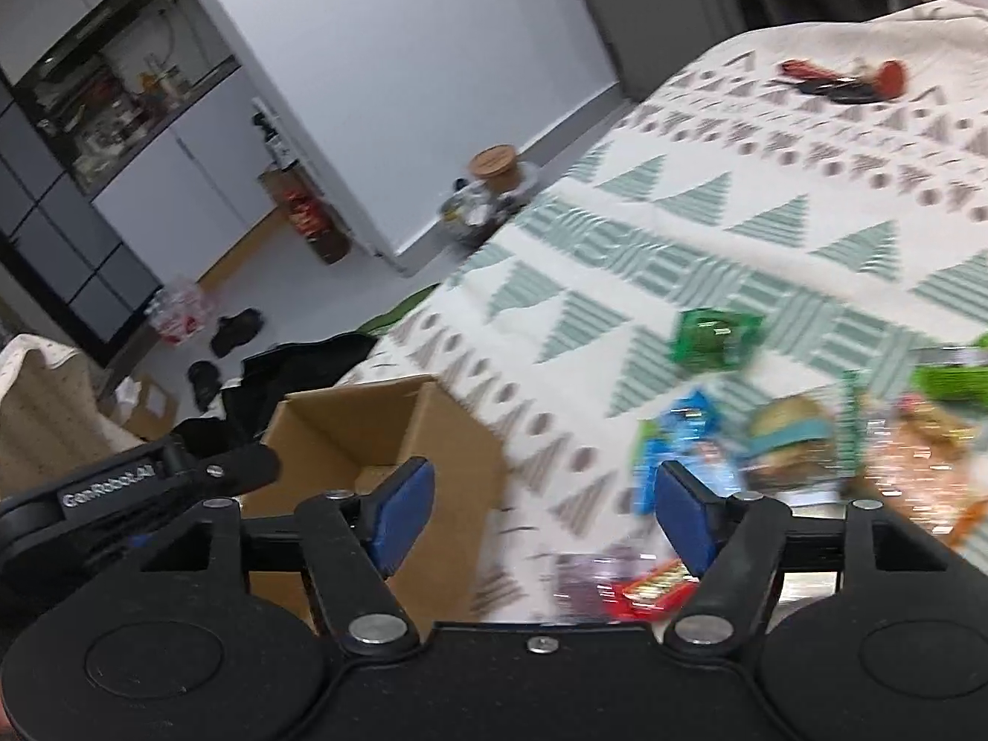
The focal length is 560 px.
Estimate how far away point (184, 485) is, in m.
0.153
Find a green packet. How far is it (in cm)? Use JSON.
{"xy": [713, 338], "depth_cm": 34.3}
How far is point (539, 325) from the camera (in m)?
0.465
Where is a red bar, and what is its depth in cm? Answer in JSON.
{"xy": [649, 588], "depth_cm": 25.8}
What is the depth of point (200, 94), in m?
1.943
